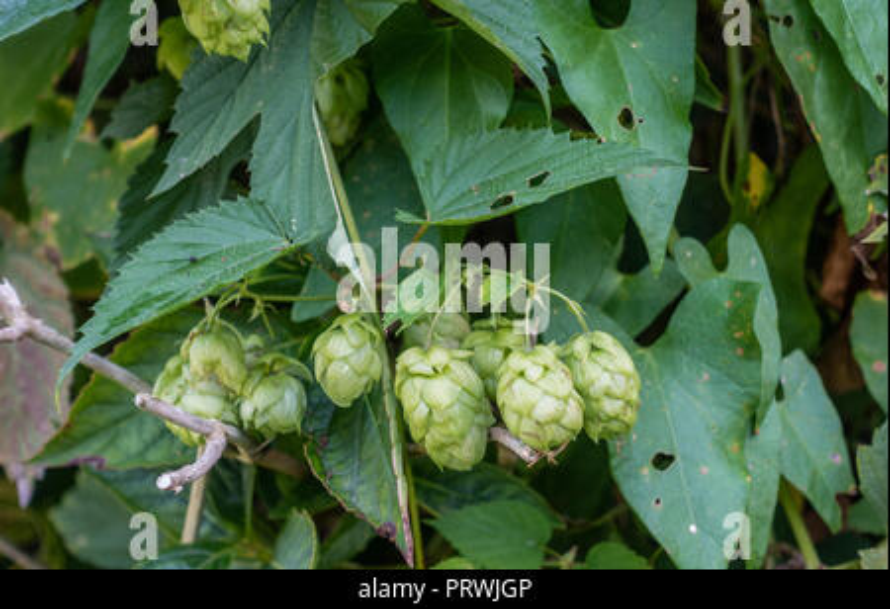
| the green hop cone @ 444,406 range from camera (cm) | 33 |
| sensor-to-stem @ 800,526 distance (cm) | 46 |
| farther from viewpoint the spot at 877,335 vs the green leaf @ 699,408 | spot at 877,335 |
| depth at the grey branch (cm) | 32 |
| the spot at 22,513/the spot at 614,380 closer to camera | spot at 614,380 |
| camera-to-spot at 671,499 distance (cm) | 38 |
